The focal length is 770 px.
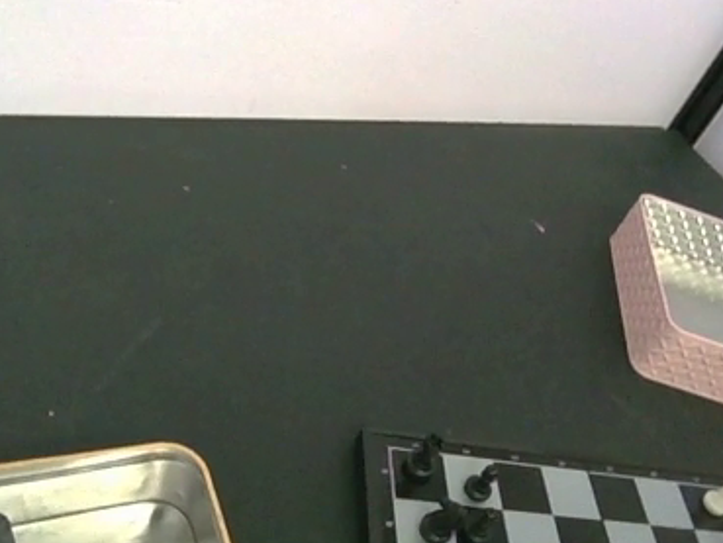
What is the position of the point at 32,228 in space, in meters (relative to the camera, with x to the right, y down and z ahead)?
(-0.206, -0.027, 0.484)

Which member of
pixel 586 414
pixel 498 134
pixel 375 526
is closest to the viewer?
pixel 375 526

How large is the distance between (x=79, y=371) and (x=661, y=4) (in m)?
0.665

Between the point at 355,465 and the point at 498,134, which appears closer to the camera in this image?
the point at 355,465

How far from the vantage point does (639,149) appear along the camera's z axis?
0.829 meters

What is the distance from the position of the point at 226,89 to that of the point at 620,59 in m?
0.426

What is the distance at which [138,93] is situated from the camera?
2.017 ft

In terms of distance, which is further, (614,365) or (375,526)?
(614,365)

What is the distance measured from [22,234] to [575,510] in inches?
14.63

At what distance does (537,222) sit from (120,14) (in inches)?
14.57

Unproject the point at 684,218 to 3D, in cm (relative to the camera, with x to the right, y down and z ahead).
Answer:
(27.9, -4.5, 65.9)

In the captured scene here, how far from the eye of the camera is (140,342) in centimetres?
44.5

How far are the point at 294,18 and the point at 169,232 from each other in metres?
0.218

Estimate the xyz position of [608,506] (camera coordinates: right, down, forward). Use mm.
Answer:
(145, 138, 441)

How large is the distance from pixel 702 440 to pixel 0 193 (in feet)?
1.648

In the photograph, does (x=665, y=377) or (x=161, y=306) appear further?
(x=665, y=377)

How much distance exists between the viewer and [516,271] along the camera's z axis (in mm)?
603

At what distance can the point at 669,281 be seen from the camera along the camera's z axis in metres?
0.666

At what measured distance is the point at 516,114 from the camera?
2.660ft

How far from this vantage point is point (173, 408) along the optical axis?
42.0cm

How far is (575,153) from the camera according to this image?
775mm

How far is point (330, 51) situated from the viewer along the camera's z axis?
0.660 m

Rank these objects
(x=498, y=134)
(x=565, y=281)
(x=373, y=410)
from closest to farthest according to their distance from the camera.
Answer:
(x=373, y=410) → (x=565, y=281) → (x=498, y=134)
